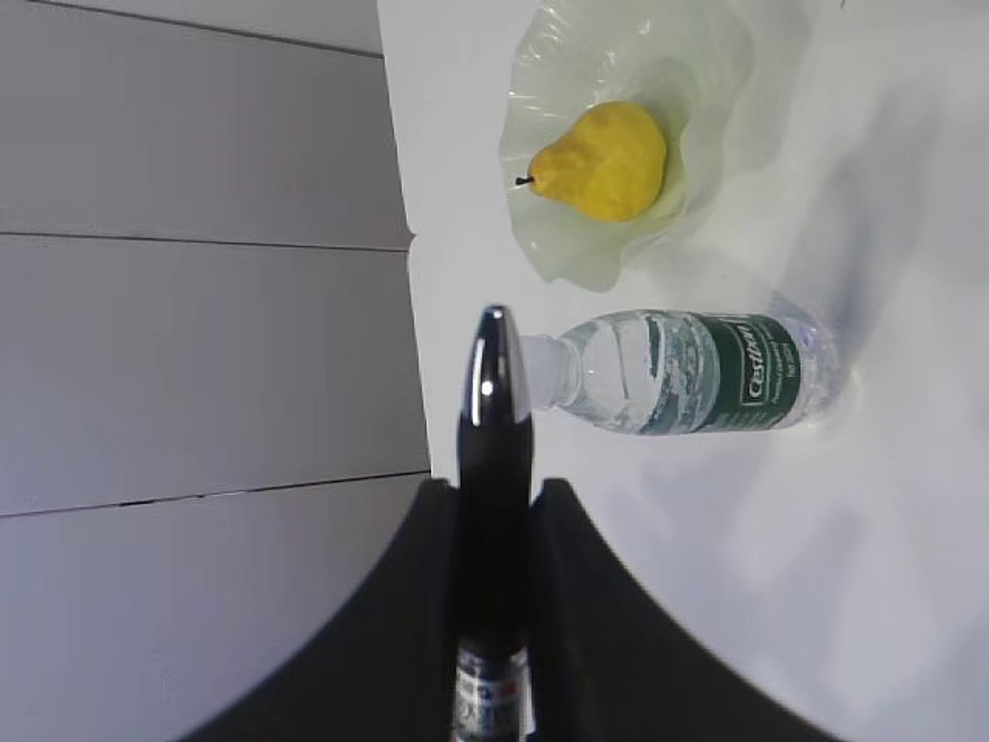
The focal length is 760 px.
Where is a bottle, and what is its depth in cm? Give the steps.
Pixel: (646, 371)
Edge pixels: (680, 313), (680, 433)
Size in pixels = 433 - 313 = 120 px
Physical size ≈ 5.6 cm
Distance = focal length * physical size / size in pixels = 760 * 5.6 / 120 = 35.5 cm
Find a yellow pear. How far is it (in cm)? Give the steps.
Pixel: (603, 169)
Edge pixels: (569, 204), (653, 120)
Size in pixels = sqrt((653 - 569)^2 + (204 - 120)^2) = 119 px
Physical size ≈ 7.3 cm
Distance = focal length * physical size / size in pixels = 760 * 7.3 / 119 = 46.6 cm
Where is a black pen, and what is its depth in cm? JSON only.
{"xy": [496, 418], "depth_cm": 10.8}
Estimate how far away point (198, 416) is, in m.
1.197
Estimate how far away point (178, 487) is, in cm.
115.2
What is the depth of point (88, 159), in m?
1.246
